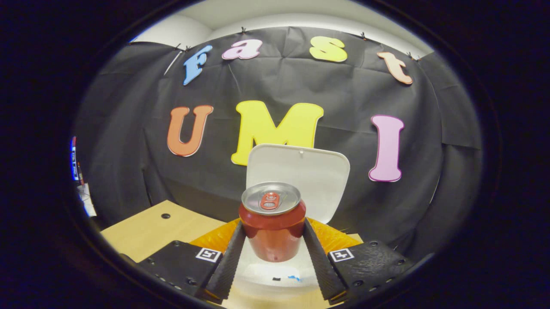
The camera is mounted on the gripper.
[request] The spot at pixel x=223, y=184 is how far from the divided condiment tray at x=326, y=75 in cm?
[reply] There isn't a divided condiment tray in this view.
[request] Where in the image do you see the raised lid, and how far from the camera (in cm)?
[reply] x=300, y=176, 24.9 centimetres
